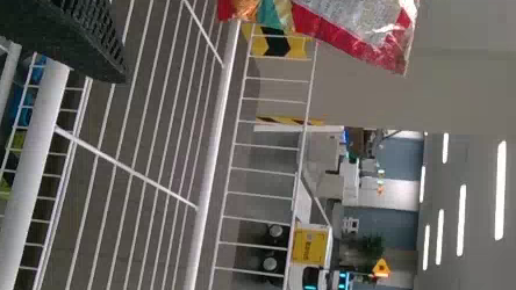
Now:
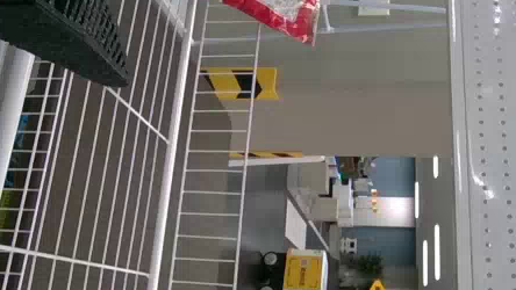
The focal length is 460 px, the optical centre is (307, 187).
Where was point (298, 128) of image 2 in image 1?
[321, 94]
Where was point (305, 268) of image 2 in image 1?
[310, 242]
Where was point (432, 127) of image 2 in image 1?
[461, 102]
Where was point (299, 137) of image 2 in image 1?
[321, 104]
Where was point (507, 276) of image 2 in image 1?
out of view
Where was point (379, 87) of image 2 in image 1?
[413, 54]
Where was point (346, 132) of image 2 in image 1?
[371, 102]
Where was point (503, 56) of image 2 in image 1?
out of view
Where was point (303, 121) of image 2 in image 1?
[328, 87]
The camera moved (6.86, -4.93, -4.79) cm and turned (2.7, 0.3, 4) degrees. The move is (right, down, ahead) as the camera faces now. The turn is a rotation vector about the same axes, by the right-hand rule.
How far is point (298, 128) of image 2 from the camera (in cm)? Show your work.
In image 1: (321, 94)
Lens distortion: small
With the camera's turn undone = (321, 94) rotated by (-2.7, -0.3, -4) degrees = (313, 116)
Disparity in x = 313 - 298 = 15 px
Pixels from centre = 313 - 307 = 6 px
Depth = (focal length · move right - pixels from centre · move ahead) / disparity = (460 · 6.86 - 6 · (-4.79)) / 15 = (3155.6 - (-28.74)) / 15 = 3184.34 / 15 = 212.3 cm
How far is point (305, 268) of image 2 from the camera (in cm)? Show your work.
In image 1: (310, 242)
Lens distortion: small
With the camera's turn undone = (310, 242) rotated by (-2.7, -0.3, -4) degrees = (312, 264)
Disparity in x = 312 - 305 = 7 px, too small to triangulate
Depth by eye ≈ 478.5 cm
